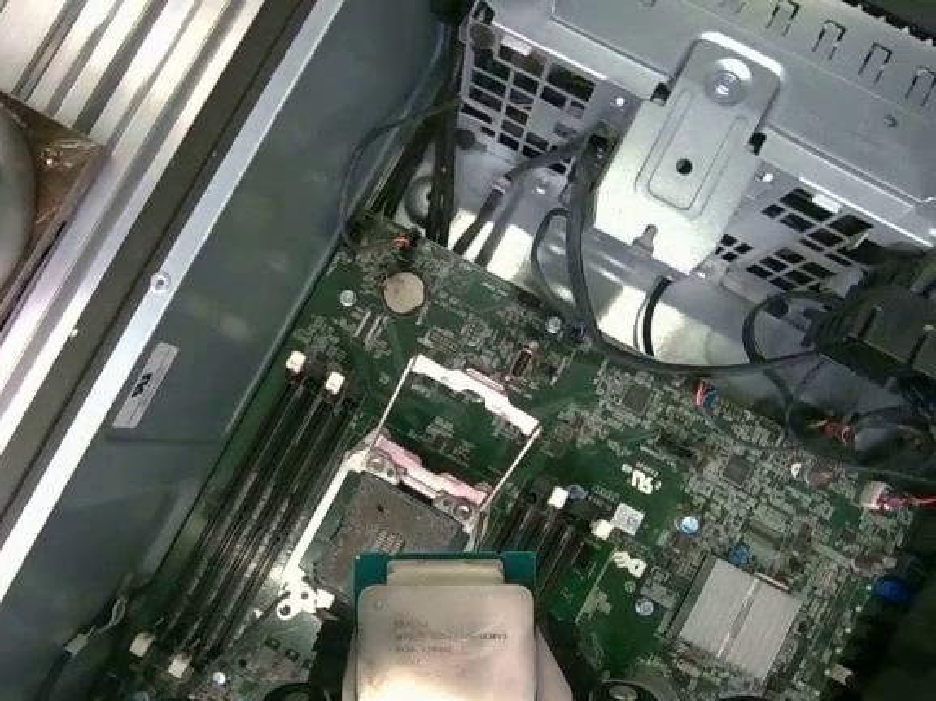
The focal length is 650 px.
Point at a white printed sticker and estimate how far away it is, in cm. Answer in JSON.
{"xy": [142, 394], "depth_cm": 20.5}
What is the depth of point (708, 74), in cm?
23.6
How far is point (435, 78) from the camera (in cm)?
32.2
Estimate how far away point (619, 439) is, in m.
0.309
